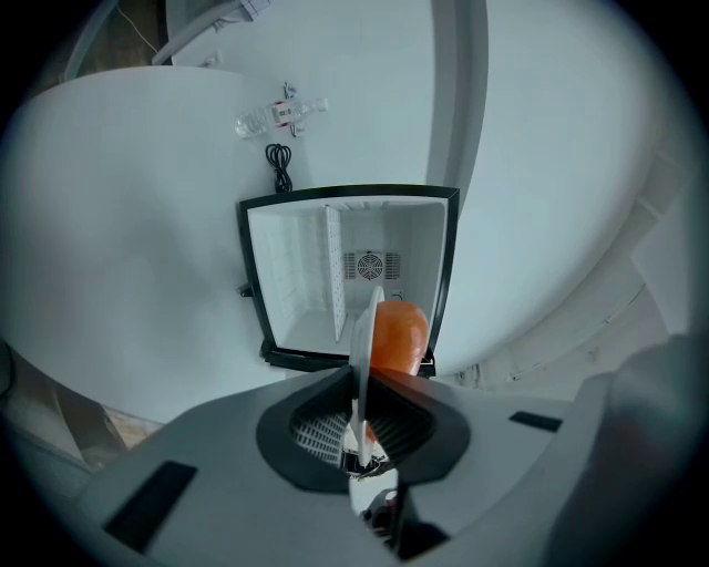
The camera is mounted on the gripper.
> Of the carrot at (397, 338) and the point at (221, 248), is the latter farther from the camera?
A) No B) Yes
B) Yes
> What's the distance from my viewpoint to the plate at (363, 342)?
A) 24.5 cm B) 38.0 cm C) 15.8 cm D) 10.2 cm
D) 10.2 cm
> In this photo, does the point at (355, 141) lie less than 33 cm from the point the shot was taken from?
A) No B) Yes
A) No
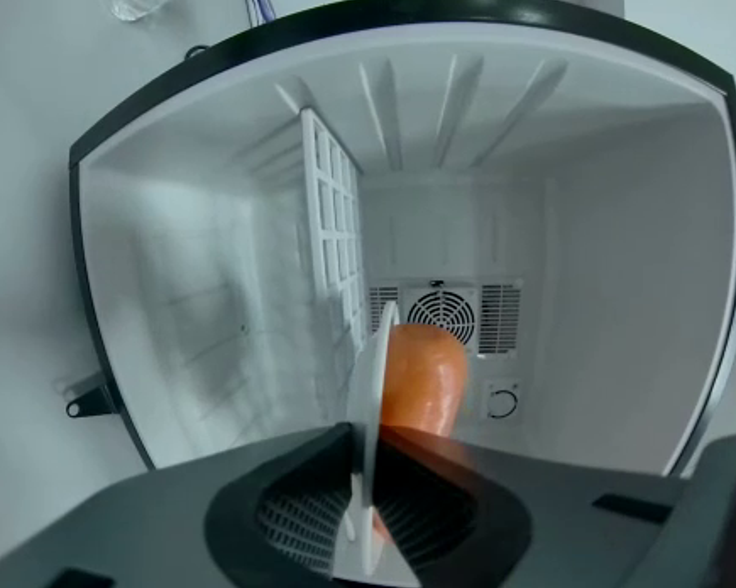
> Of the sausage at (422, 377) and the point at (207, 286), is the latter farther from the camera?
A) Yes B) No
A) Yes
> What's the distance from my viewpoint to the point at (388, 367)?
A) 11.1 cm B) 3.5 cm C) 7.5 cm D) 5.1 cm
A) 11.1 cm
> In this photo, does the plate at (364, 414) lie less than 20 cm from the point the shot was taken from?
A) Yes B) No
A) Yes
